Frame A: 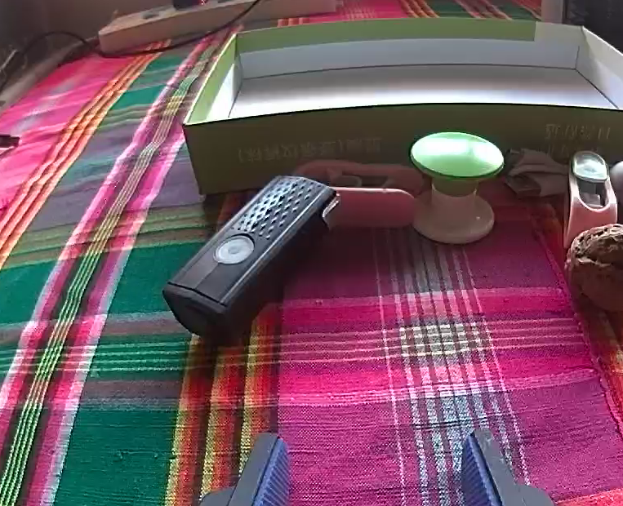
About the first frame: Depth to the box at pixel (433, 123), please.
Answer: 7.8 in.
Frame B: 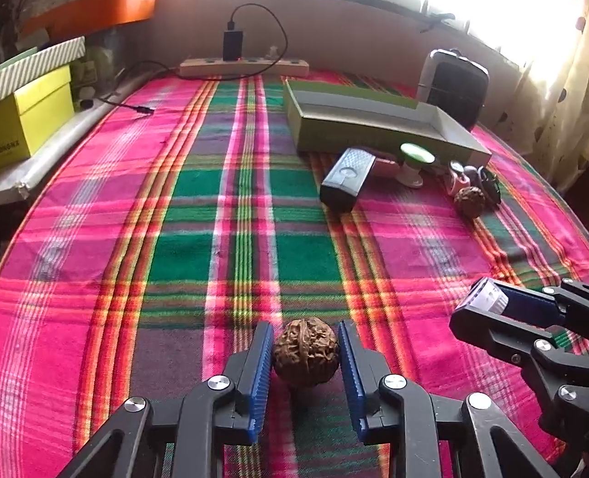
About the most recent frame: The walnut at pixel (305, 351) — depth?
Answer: 4.0 in.
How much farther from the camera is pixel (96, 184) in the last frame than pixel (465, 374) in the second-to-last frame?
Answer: 2.5 in.
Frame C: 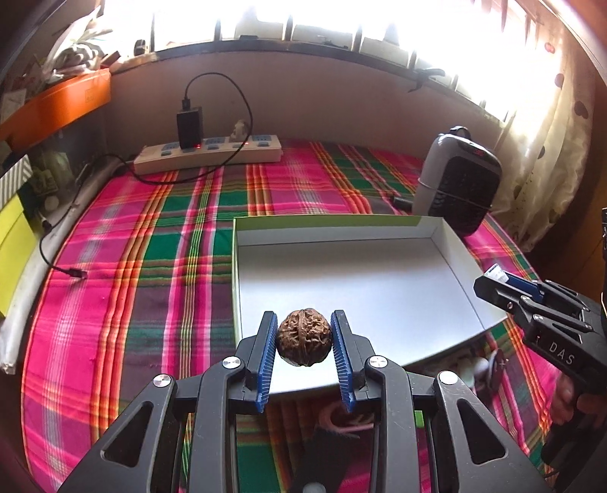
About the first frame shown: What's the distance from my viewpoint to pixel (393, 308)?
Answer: 6.3 in.
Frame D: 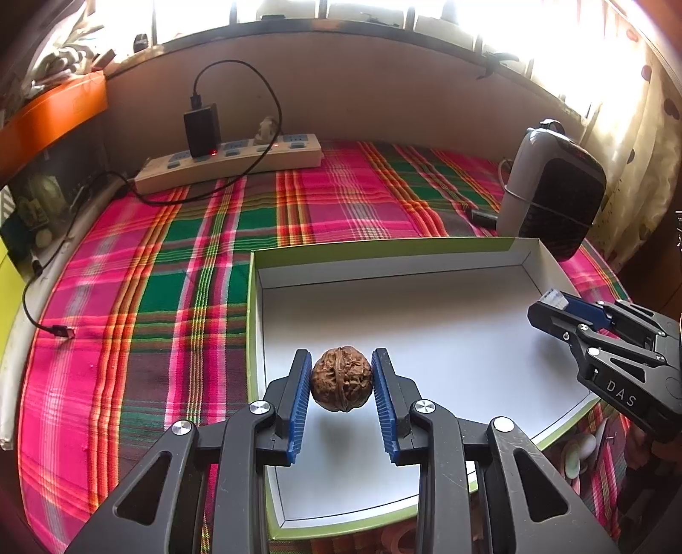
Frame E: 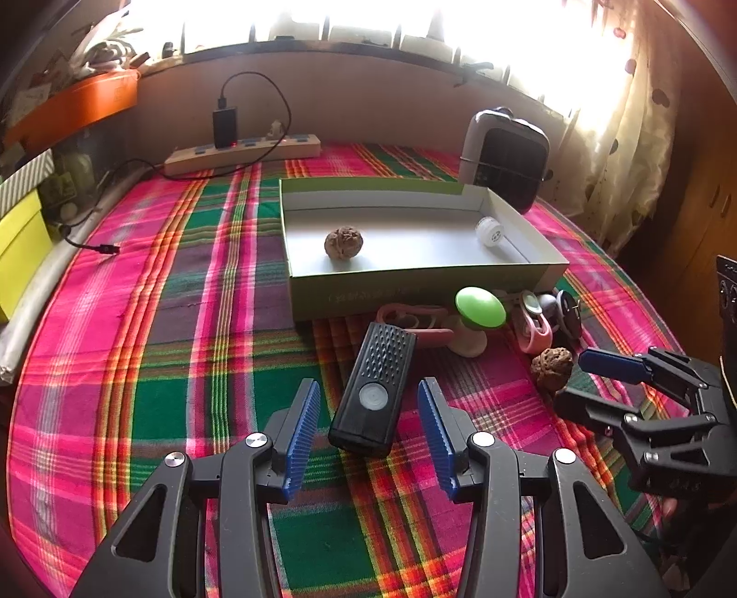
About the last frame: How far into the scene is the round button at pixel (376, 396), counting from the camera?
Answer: 4.7 in.
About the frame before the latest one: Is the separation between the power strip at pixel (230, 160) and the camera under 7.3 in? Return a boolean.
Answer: False
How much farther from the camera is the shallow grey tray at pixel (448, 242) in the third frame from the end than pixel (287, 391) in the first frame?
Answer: 4.0 in.
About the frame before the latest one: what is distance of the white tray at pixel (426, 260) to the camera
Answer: 7.2 in.
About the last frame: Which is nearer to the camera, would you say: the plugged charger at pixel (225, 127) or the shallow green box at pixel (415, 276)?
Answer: The shallow green box.
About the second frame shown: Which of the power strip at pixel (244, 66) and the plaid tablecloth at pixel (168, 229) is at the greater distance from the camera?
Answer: The power strip.
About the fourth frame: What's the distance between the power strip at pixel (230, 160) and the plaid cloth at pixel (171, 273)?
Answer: 6.7 in.
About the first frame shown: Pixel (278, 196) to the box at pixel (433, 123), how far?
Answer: 2.8 in.
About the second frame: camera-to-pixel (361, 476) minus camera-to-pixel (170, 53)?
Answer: -16.6 in.
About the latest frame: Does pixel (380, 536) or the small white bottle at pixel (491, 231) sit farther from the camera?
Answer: The small white bottle at pixel (491, 231).
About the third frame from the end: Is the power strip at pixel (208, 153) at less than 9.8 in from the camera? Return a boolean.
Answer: False
